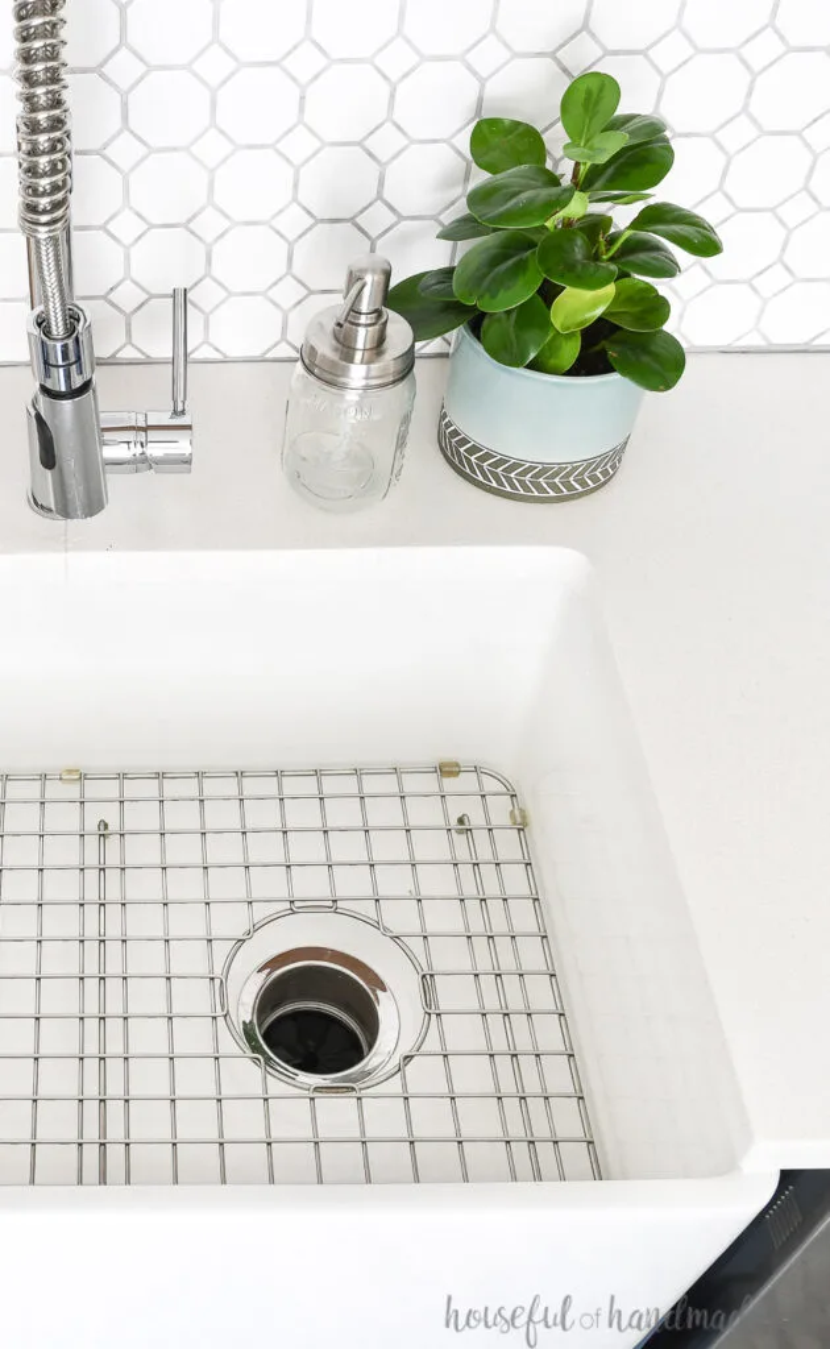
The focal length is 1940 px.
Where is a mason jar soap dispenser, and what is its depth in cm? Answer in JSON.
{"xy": [352, 397], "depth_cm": 115.6}
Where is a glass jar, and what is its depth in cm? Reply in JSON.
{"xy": [345, 440], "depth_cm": 121.5}
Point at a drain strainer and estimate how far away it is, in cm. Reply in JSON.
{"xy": [324, 1000], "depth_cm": 121.9}
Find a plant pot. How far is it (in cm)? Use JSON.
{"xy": [534, 426], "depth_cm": 118.1}
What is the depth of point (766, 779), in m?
1.102
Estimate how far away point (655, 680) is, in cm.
114.2
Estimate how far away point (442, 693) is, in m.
1.269
